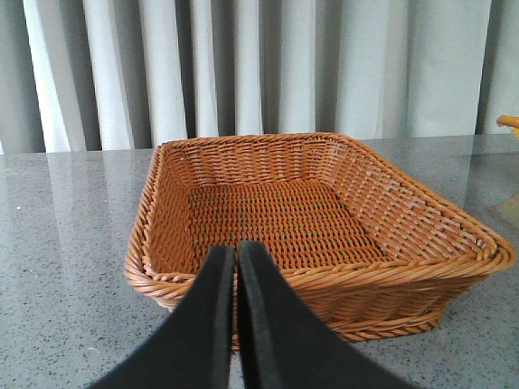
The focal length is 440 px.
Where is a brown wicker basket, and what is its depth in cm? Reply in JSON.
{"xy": [314, 278], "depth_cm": 24.4}
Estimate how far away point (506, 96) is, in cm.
73.9
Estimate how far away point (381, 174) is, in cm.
43.6
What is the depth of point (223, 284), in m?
0.093
